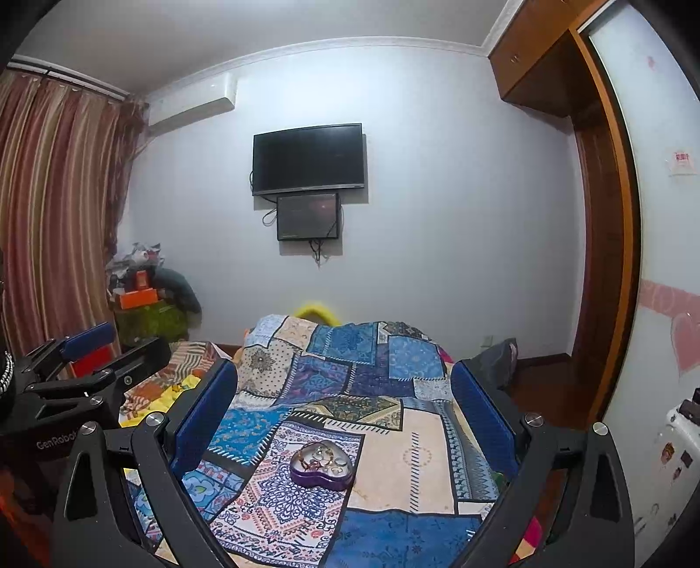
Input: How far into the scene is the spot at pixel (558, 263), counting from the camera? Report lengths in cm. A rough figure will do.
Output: 155 centimetres from the camera.
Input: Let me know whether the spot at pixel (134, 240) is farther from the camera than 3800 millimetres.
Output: Nope
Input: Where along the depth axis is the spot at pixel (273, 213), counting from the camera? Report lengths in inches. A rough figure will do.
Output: Estimated at 68 inches.
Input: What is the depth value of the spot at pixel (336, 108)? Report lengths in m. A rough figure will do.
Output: 1.55 metres or so.
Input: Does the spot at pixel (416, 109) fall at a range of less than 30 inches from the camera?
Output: Nope
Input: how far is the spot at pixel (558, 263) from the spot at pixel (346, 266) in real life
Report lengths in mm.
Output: Straight line: 1618 millimetres.
